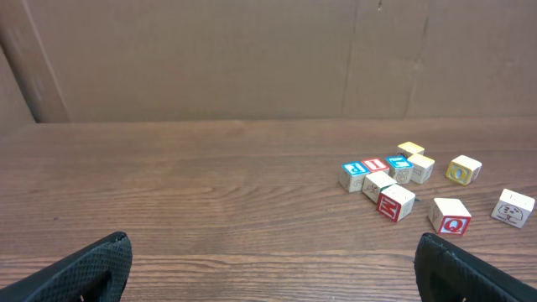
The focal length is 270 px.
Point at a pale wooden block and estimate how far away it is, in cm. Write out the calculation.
Pixel: (396, 200)
Endpoints: (387, 217), (403, 187)
Size in the image = √((403 − 387)² + (217 − 187)²) = 34 px
Real size ≈ 4.4 cm
Distance from the camera = focal length × real size ÷ size in the image = 270 × 4.4 ÷ 34 = 34.9 cm
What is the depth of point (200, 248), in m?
0.306
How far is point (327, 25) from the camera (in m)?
0.540
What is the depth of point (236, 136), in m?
0.554
